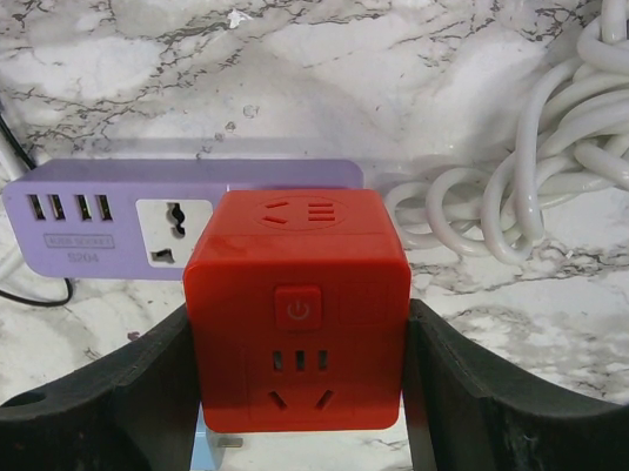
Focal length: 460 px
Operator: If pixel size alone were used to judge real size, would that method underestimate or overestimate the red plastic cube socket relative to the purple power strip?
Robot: overestimate
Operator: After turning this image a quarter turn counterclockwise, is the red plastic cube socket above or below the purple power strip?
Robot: above
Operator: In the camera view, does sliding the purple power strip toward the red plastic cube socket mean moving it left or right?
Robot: right
